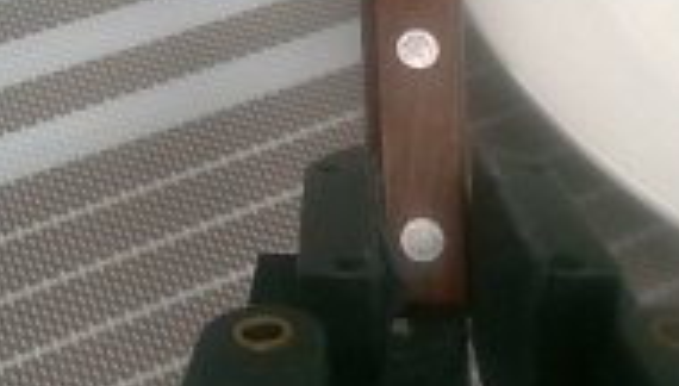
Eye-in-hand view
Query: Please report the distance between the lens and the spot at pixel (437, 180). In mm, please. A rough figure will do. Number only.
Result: 99
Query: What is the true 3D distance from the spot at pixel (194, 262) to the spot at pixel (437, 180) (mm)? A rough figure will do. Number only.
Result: 81
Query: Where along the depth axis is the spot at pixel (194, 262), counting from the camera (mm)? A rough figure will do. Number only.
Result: 165
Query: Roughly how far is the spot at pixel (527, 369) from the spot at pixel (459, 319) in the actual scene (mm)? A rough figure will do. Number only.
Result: 18
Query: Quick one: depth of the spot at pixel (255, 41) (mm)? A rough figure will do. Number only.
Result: 186
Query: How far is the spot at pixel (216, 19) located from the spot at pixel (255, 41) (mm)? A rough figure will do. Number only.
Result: 11
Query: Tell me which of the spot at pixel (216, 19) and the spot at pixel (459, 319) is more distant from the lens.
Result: spot at pixel (216, 19)
